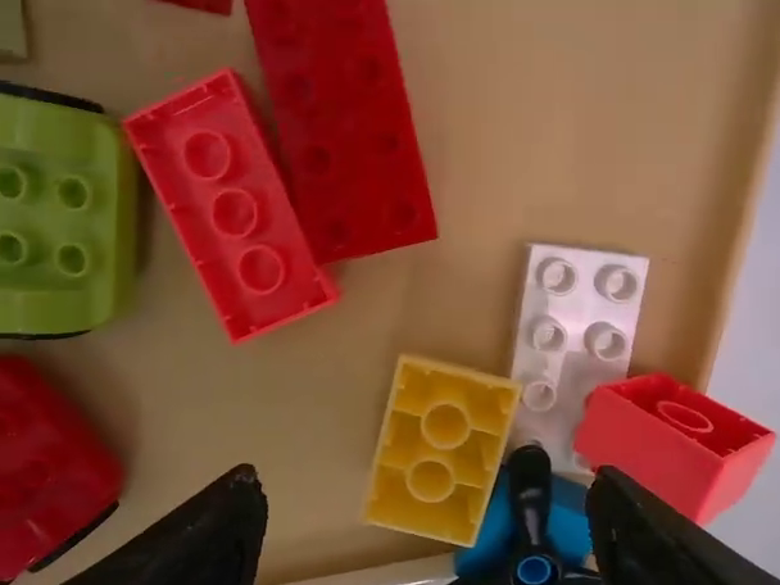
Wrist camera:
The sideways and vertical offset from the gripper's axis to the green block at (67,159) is 3 in to the left and 2 in up.
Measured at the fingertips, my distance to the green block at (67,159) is 5 in.
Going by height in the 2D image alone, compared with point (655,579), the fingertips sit higher.
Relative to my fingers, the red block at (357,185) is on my left.
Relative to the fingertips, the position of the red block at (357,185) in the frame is higher.
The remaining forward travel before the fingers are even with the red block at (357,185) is 2 in.
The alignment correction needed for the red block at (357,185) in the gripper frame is 1 in to the left and 2 in up.
